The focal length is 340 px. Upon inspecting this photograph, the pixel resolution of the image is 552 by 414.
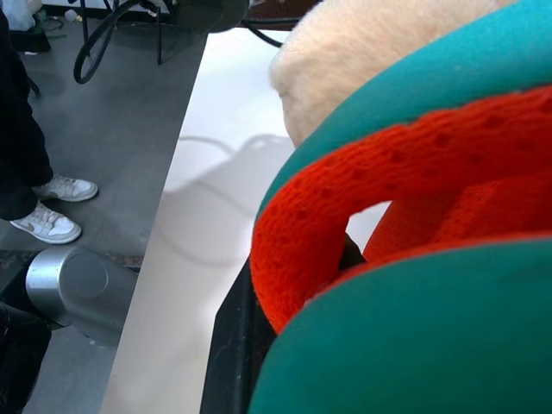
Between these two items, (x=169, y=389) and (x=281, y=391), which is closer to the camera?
(x=281, y=391)

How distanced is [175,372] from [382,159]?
0.22 m

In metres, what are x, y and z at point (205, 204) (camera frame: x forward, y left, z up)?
(0.313, 0.060, 0.002)

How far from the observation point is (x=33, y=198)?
93.5 cm

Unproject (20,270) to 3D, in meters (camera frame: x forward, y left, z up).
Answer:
(0.314, 0.232, -0.058)

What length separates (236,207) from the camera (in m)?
0.31

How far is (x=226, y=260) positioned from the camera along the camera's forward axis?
275 millimetres

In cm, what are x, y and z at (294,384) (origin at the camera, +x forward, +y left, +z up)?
(5.3, -0.3, -2.8)

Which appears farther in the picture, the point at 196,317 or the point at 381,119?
the point at 196,317

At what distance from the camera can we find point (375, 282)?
2.06 inches

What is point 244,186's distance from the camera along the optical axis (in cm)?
32.7

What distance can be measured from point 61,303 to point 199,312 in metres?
0.16

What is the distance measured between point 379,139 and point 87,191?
3.743 ft

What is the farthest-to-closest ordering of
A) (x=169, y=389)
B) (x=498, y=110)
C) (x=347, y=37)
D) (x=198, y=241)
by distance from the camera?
(x=198, y=241) → (x=169, y=389) → (x=347, y=37) → (x=498, y=110)

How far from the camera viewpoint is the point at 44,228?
946 millimetres

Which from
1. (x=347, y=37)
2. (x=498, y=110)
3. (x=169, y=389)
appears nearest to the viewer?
(x=498, y=110)

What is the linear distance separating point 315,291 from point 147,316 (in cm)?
22.1

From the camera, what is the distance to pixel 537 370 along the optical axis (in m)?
0.04

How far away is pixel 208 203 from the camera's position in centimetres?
31.4

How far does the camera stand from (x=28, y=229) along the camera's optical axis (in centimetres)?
94.6

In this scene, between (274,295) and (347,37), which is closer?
(274,295)

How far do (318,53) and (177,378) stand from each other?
0.695ft
